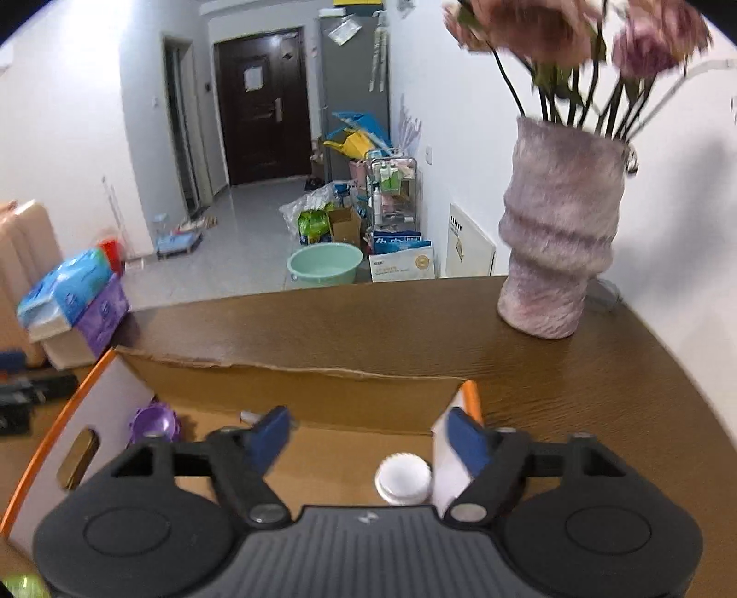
what is distance of the spot at pixel [404, 191] to the camera
(Unit: cm) A rough figure will do. Number only.
174
Where along the depth axis is the spot at pixel [121, 273], counting from the camera? (Unit: cm) A rough figure will do. Number only.
228
From where the camera is, is the spot at pixel [605, 433] the more distant one compared to the spot at pixel [380, 522]? Reply YES or NO.
YES
Is the spot at pixel [191, 263] more distant from the camera than 100 cm? Reply YES or NO.
YES
Compared with the spot at pixel [358, 294], is the spot at pixel [245, 488] closer to the camera? Reply YES or NO.
YES
How much distance lies between the spot at pixel [404, 191] and the spot at pixel [605, 433], point to point? (Unit: cm) A rough figure will do. Number only.
171
